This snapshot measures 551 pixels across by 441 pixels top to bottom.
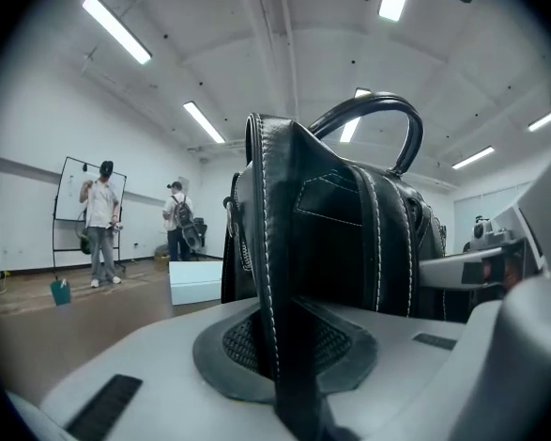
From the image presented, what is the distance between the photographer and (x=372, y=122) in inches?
100.67

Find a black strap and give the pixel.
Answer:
(279,230)

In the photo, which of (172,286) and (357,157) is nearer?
(172,286)

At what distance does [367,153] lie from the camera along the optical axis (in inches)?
131.95

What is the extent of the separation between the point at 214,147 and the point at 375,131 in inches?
169.49

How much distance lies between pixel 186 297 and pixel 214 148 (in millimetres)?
4252

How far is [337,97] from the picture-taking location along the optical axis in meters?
2.146

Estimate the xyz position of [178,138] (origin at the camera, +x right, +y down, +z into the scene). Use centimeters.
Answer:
(-260.0, -219.0, 313.8)

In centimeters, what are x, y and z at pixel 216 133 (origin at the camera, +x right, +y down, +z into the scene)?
(-124.6, -180.4, 262.0)

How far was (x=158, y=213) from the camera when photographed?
304.7cm

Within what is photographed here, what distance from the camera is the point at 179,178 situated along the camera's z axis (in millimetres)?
3548

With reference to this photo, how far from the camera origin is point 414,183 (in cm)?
326.8

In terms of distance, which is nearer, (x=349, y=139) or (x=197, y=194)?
(x=349, y=139)

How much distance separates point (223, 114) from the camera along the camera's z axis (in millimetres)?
2746

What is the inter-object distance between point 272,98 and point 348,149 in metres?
2.366

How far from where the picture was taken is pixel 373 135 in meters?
2.936

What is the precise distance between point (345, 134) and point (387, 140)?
190.0 centimetres

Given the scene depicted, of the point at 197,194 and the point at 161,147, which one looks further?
the point at 197,194
